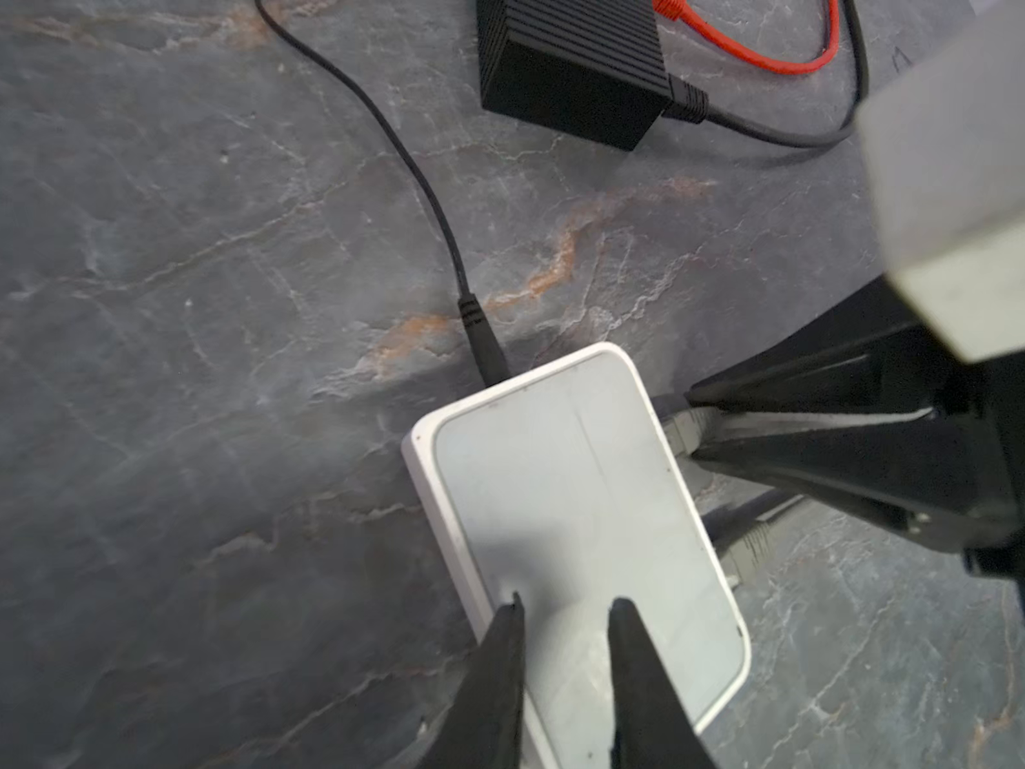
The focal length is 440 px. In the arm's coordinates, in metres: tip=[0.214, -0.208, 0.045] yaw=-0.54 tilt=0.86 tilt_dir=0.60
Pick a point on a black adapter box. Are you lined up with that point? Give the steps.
Black adapter box: at (573, 68)
Spot straight below the gripper: (530, 622)
Error right in the image ≈ 0.010 m
Error up in the image ≈ 0.160 m
Image right, in the arm's axes = (cos(yaw), sin(yaw)) = (cos(-0.54), sin(-0.54)) = (0.858, -0.514)
Image up, in the arm's axes = (-sin(yaw), cos(yaw)) = (0.514, 0.858)
Move = error right × image right + error up × image up = 0.010 × (0.858, -0.514) + 0.160 × (0.514, 0.858) = (0.091, 0.132) m
Target = tip + move = (0.214, -0.208) + (0.091, 0.132) = (0.305, -0.076) m
Length of the move = √(0.091² + 0.132²) = 0.160 m
Lined up (within 0.02 m)? 0.160 ≥ 0.02, so no
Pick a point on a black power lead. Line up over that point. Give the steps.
Black power lead: at (483, 343)
Spot straight below the gripper: (530, 622)
Error right in the image ≈ -0.010 m
Error up in the image ≈ 0.070 m
Image right, in the arm's axes = (cos(yaw), sin(yaw)) = (cos(-0.54), sin(-0.54)) = (0.858, -0.514)
Image up, in the arm's axes = (-sin(yaw), cos(yaw)) = (0.514, 0.858)
Move = error right × image right + error up × image up = -0.010 × (0.858, -0.514) + 0.070 × (0.514, 0.858) = (0.027, 0.065) m
Target = tip + move = (0.214, -0.208) + (0.027, 0.065) = (0.241, -0.143) m
Length of the move = √(0.027² + 0.065²) = 0.070 m
Lined up before the move (within 0.02 m)? 0.070 ≥ 0.02, so no
